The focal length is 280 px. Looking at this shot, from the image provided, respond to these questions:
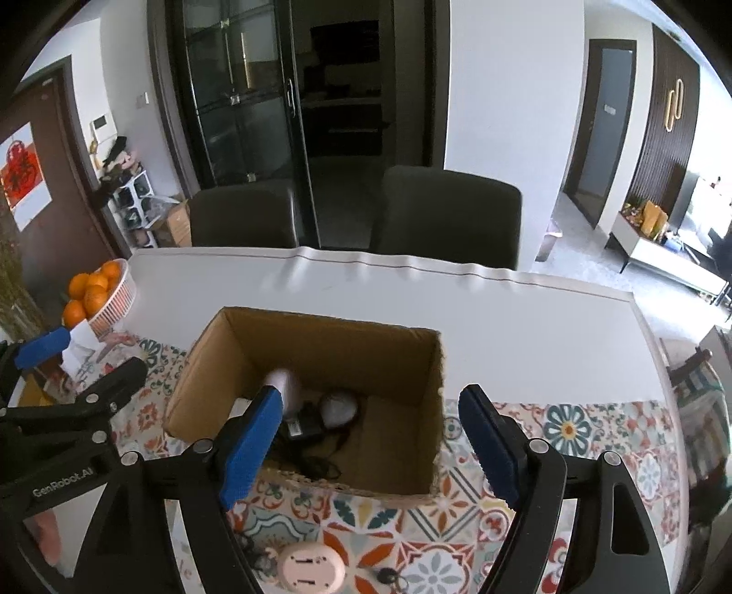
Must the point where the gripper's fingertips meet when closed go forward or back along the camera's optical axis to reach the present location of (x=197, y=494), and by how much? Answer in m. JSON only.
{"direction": "back", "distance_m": 0.075}

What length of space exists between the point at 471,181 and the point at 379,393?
21.94 inches

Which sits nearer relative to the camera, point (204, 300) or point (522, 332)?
point (522, 332)

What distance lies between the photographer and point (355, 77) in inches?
88.31

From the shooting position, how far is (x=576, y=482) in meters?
0.06

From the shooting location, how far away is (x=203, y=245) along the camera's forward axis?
69.8cm

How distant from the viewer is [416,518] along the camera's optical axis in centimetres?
26.1

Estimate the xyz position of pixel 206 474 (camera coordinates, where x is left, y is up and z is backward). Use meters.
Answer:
(0.047, -0.046, -0.061)

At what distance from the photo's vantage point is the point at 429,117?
3.537 feet

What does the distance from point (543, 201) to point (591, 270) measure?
1.02 metres

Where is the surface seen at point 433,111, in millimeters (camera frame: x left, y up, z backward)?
(-281, 902, -990)

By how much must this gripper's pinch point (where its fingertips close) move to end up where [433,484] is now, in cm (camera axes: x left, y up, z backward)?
(-4.1, -7.6, -3.0)

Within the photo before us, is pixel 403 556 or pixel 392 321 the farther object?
pixel 392 321

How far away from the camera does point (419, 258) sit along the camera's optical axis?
0.56 m

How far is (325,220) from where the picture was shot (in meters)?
2.06

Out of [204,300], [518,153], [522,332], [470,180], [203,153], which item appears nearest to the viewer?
[522,332]

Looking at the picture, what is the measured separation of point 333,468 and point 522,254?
1.55m

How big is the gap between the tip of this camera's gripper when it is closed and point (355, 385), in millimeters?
218

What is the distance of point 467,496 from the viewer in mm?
273

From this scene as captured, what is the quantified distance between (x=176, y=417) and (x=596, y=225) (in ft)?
10.60

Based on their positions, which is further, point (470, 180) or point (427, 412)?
point (470, 180)

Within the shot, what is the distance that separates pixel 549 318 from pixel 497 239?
0.28 m

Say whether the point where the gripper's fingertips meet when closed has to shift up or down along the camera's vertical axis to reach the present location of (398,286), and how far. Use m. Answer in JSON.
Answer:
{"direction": "up", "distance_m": 0.087}

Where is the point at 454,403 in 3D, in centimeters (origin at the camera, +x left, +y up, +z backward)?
(-11.5, -12.1, -35.8)

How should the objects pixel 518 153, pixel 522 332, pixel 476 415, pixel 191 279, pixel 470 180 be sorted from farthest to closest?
pixel 518 153
pixel 470 180
pixel 191 279
pixel 522 332
pixel 476 415

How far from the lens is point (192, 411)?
232 millimetres

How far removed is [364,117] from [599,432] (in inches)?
130.11
